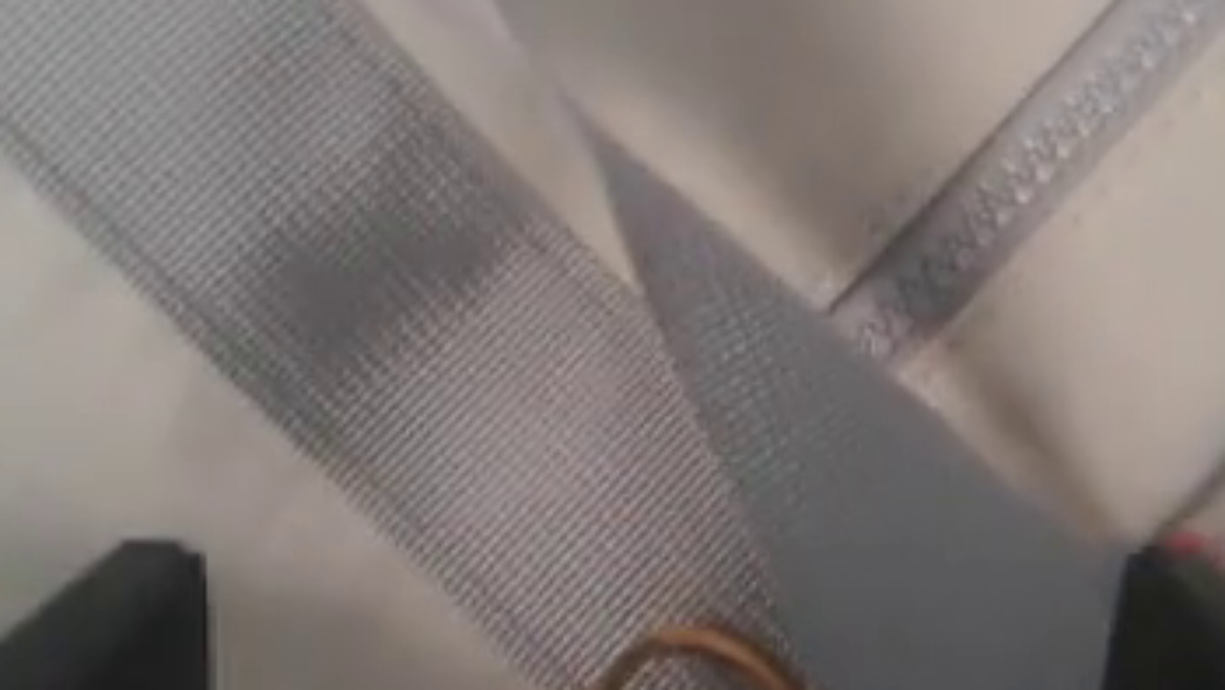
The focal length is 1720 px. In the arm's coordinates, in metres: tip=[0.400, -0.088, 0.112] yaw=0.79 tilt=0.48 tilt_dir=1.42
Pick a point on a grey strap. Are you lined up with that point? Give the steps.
Grey strap: pixel (306, 257)
Going straight down, the gripper lands at: (428, 456)
Gap right in the image ~ -0.012 m
Gap up in the image ~ 0.021 m
Image right, in the arm's axes = (cos(yaw), sin(yaw)) = (cos(0.79), sin(0.79)) = (0.704, 0.710)
Image up, in the arm's axes = (-sin(yaw), cos(yaw)) = (-0.710, 0.704)
Move = gap right * image right + gap up * image up = -0.012 * (0.704, 0.710) + 0.021 * (-0.710, 0.704) = (-0.023, 0.006) m
Goal = tip + move = (0.400, -0.088) + (-0.023, 0.006) = (0.377, -0.082) m
Length of the move = sqrt((-0.023)**2 + 0.006**2) = 0.024 m
Lined up (within 0.02 m)? 0.024 >= 0.02, so no
